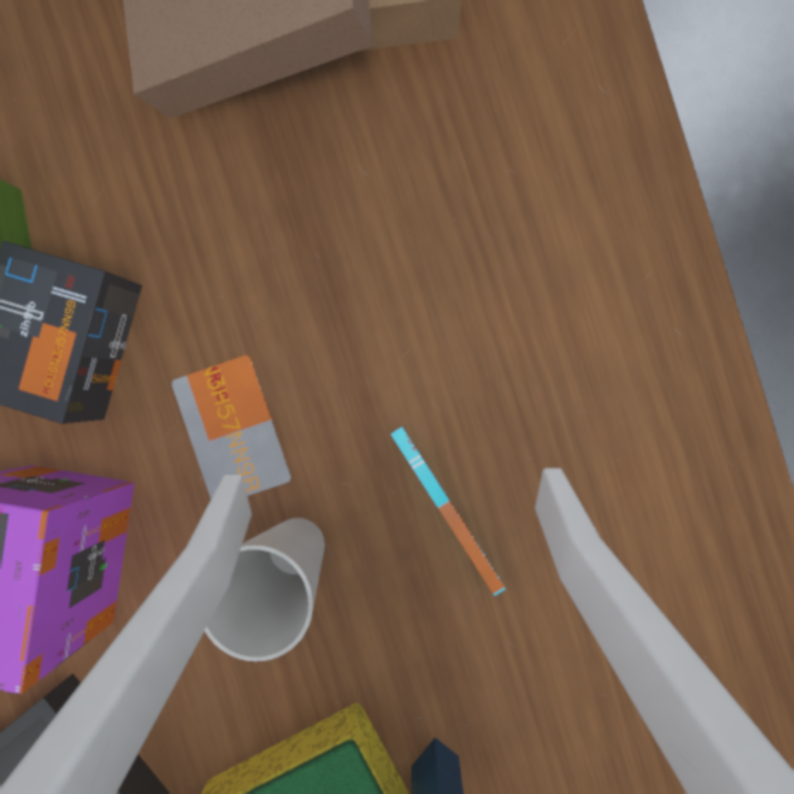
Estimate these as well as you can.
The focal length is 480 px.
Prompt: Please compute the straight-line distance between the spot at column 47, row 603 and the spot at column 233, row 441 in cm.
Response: 12

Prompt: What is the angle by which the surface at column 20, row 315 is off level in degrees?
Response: 0

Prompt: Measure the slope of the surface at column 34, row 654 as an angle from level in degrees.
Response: 89

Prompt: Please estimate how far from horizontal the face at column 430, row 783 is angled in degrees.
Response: 90

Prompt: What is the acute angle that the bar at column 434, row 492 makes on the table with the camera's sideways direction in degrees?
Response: 57

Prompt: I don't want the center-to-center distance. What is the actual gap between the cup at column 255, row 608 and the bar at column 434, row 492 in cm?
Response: 7

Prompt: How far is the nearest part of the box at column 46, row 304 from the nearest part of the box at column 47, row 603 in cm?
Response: 4

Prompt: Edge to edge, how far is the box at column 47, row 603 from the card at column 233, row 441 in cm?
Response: 4

